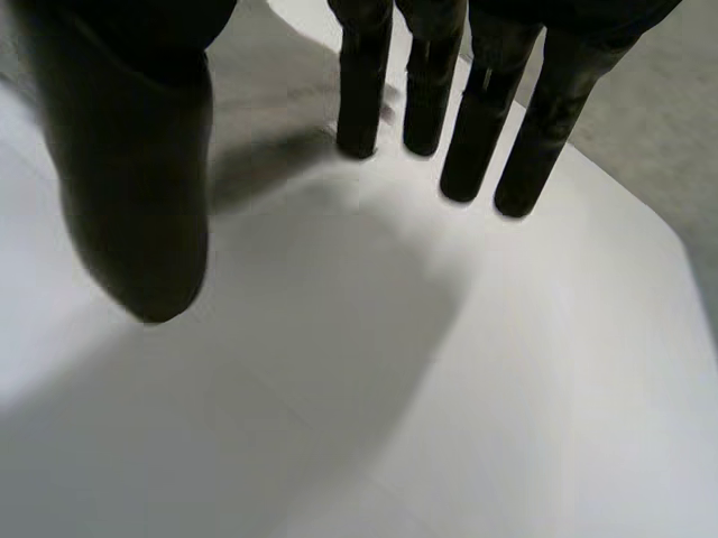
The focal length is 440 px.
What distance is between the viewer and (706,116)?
0.478 m

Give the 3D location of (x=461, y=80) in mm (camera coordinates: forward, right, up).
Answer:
(525, 127, 221)

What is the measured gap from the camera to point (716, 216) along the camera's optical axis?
51.3cm

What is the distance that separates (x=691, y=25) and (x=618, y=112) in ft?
0.327

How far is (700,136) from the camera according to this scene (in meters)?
0.489

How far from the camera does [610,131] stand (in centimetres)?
52.6

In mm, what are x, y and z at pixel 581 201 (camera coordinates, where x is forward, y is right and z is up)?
(451, 232, 66)

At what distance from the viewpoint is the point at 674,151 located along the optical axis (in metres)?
0.505

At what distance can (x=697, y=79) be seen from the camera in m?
0.468

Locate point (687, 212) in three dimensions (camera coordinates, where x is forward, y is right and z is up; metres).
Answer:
(0.525, 0.398, 0.064)

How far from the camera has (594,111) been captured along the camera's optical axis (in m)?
0.525

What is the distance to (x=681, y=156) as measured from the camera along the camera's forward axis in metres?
0.504

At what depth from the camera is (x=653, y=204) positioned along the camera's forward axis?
0.537m
